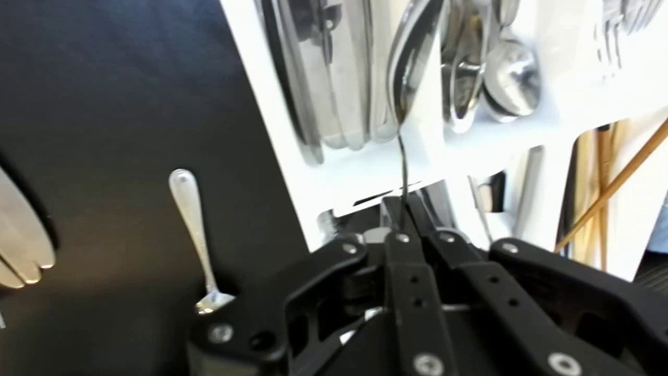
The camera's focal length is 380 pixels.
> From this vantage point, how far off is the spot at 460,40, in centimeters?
approximately 23.6cm
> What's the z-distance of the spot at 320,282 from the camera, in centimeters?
approximately 10.4cm
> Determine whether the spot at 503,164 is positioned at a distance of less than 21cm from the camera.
no
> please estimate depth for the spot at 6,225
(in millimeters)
approximately 254mm
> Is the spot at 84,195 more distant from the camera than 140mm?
yes
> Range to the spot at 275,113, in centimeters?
approximately 20.7cm
